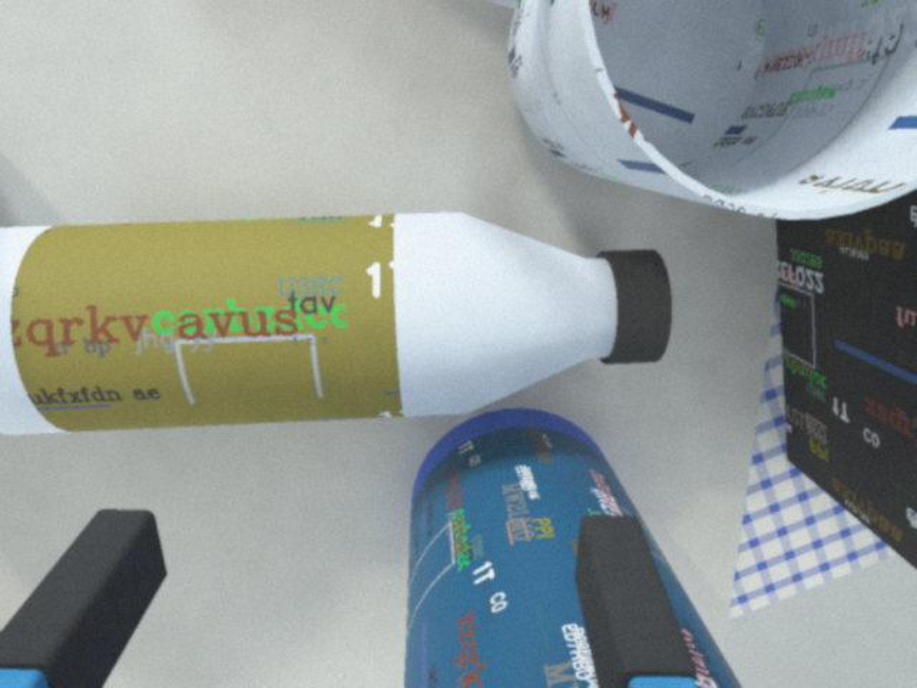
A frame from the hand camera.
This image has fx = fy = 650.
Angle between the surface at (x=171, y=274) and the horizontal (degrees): 39 degrees
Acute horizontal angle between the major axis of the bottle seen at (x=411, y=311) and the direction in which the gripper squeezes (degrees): 2 degrees
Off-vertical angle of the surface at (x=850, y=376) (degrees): 0 degrees
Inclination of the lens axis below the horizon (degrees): 73 degrees
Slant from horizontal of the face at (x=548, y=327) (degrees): 22 degrees
